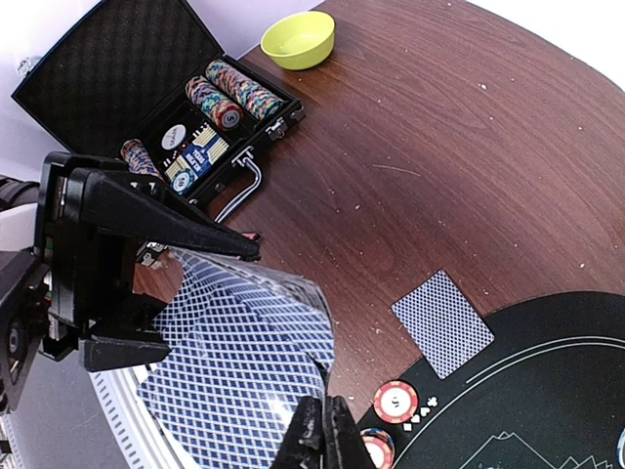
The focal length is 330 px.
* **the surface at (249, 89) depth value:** 409 millimetres
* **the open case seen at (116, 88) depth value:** 422 millimetres
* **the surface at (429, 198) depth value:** 334 millimetres
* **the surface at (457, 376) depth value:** 262 millimetres
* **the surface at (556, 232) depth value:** 280 millimetres
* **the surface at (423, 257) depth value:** 314 millimetres
